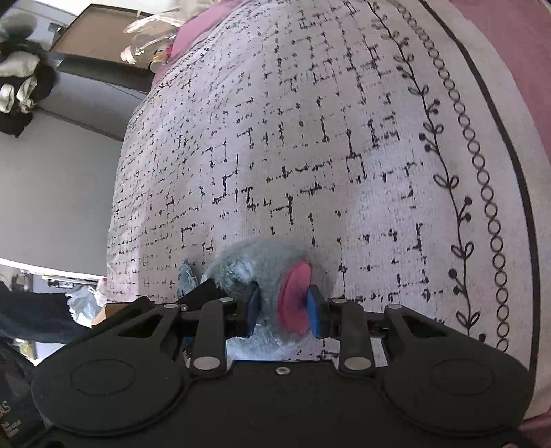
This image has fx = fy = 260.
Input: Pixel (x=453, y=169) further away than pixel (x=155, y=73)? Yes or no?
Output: no
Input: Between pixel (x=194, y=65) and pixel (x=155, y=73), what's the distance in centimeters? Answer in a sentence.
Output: The distance from pixel (x=194, y=65) to pixel (x=155, y=73) is 40.2 cm.
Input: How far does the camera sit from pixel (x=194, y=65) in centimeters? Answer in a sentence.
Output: The distance between the camera and pixel (x=194, y=65) comes out to 42.3 cm.
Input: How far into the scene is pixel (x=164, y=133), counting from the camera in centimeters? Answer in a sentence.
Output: The z-distance from the camera to pixel (x=164, y=133) is 42.9 cm.
